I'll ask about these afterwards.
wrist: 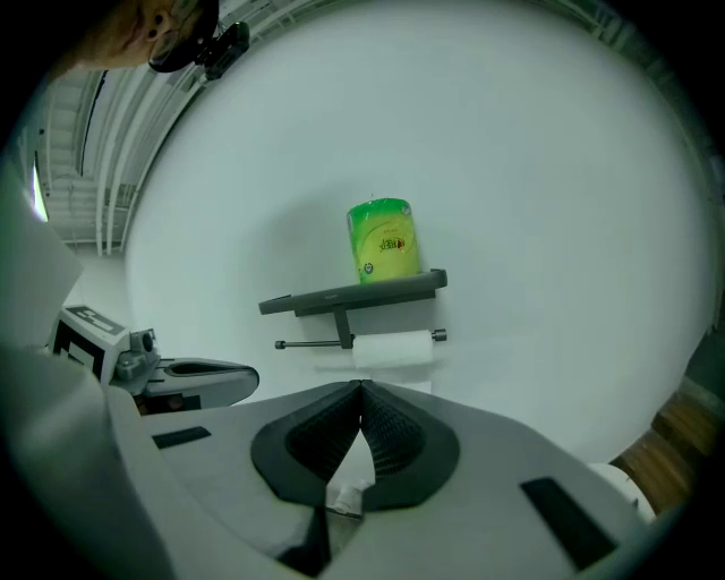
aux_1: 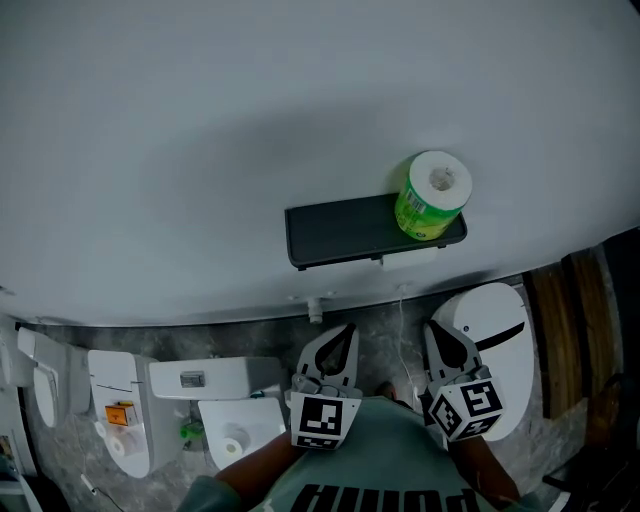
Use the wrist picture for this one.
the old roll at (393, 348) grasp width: 0.05 m
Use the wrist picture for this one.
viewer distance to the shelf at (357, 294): 0.21 m
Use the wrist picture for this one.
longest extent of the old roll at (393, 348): 0.11 m
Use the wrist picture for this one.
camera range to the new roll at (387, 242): 0.20 m
